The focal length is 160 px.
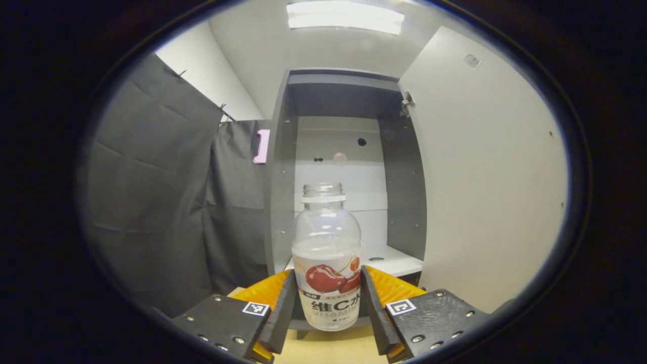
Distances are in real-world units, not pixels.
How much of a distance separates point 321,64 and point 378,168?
2.37 meters

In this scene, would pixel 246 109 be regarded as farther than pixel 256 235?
Yes

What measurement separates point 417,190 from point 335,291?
39.4 cm

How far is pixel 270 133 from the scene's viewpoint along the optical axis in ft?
1.07

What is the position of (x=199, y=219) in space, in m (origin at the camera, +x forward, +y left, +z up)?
(0.867, 0.855, -0.281)

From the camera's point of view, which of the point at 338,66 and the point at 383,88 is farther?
the point at 338,66

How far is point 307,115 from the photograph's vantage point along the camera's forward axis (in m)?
0.65

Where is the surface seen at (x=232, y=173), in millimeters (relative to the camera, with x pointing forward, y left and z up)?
(1084, 675, 90)

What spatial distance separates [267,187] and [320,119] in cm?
50.0

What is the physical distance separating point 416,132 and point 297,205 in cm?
48.5

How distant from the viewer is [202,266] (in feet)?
2.41

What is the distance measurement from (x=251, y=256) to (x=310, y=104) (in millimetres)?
1055

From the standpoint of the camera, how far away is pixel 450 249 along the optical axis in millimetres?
228

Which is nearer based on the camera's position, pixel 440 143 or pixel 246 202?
pixel 440 143

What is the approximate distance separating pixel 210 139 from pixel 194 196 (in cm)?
56.2

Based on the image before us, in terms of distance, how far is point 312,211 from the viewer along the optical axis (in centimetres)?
12.5

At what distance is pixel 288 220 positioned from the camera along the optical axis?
1.498 ft

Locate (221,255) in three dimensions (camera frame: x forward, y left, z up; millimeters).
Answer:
(853, 698, -559)

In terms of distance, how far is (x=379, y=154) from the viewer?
25.84 inches

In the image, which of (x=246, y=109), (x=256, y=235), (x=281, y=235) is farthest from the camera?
(x=246, y=109)

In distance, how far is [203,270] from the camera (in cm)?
72.5

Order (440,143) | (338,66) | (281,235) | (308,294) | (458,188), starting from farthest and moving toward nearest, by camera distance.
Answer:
(338,66), (281,235), (440,143), (458,188), (308,294)

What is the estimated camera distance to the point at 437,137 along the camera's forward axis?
0.28 meters
